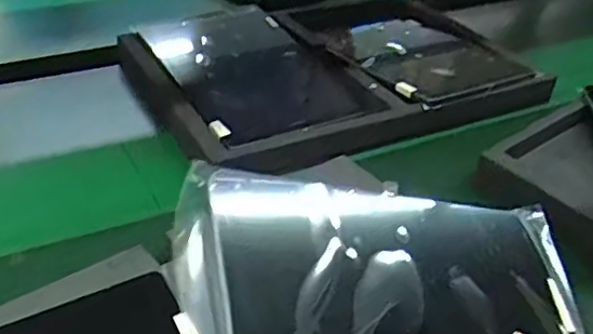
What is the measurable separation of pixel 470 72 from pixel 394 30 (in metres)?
0.14

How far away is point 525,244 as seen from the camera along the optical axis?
0.30 meters

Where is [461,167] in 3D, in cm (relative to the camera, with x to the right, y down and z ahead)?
(16.7, 0.0, 65.8)

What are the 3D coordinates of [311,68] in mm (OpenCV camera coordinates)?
(18, -118, 777)

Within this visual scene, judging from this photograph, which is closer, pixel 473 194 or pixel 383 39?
pixel 473 194

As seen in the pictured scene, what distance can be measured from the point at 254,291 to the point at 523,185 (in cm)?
44.7

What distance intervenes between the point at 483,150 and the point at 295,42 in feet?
0.95

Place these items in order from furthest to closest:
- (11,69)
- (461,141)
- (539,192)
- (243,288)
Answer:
(11,69) > (461,141) > (539,192) > (243,288)

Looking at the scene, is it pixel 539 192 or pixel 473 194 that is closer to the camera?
pixel 539 192

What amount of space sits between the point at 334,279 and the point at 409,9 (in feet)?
2.73

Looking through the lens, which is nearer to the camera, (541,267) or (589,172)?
(541,267)

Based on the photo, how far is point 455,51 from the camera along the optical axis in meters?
0.87

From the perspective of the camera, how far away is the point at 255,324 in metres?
0.20

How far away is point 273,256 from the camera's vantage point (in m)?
0.22

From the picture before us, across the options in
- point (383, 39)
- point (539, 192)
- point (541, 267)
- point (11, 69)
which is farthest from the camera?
point (383, 39)

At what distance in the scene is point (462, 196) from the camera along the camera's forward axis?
0.69 meters

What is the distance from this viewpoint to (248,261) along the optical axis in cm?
21.0

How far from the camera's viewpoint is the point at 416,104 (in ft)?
2.26

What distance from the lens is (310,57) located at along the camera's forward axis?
2.605 ft

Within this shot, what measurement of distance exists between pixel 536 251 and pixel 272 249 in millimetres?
144

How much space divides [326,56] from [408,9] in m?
0.27

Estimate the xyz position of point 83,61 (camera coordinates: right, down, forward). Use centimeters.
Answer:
(-27.4, -13.6, 82.4)

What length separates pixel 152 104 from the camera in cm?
71.7
